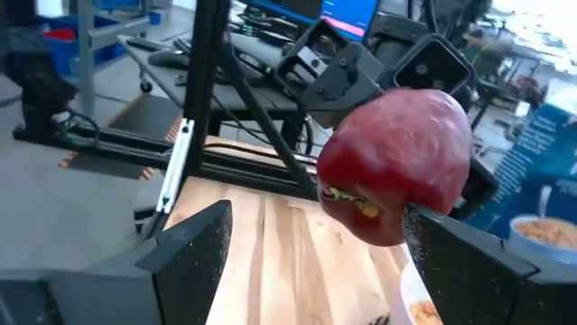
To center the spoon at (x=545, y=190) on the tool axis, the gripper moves 34 cm to the right and 12 cm down.
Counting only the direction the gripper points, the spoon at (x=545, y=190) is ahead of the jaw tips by 27 cm.
